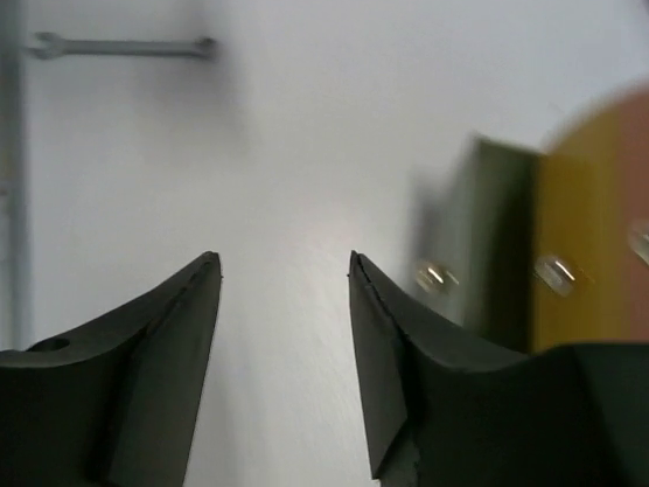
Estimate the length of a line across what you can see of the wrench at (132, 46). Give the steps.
True size ≈ 17.8 cm
Edge pixels: (40, 46), (216, 46)
Size in pixels = 216 − 40 = 176 px
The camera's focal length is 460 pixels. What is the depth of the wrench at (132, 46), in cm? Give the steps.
Depth = focal length × true size ÷ size in pixels = 460 × 17.8 ÷ 176 = 46.5 cm
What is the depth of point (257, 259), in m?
0.40
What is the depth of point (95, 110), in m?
0.44
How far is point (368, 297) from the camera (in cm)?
10.8
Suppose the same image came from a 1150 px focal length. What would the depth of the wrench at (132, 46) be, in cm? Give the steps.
Depth = focal length × true size ÷ size in pixels = 1150 × 17.8 ÷ 176 = 116.3 cm
